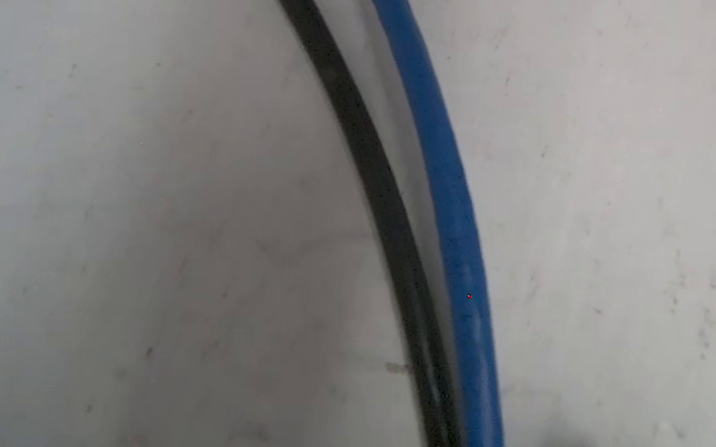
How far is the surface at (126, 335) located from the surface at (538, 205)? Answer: Somewhere around 3.4 inches.
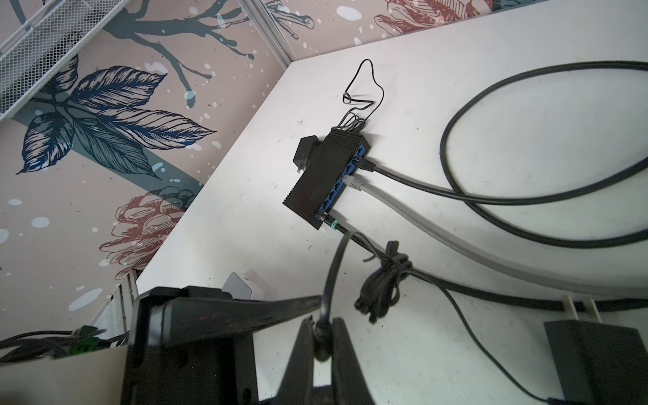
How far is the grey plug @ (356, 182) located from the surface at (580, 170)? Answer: Somewhere around 8.2 inches.
